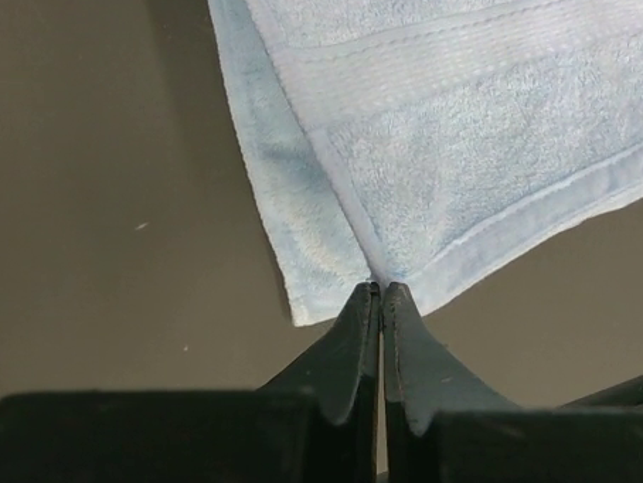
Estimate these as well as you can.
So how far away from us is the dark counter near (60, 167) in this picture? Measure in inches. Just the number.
7.5

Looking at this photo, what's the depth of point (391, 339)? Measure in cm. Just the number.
10.4

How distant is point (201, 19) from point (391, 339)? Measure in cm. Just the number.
13.8

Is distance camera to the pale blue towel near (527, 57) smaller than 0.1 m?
No.

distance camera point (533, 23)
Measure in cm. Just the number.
21.7

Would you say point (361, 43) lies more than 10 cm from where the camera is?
Yes.

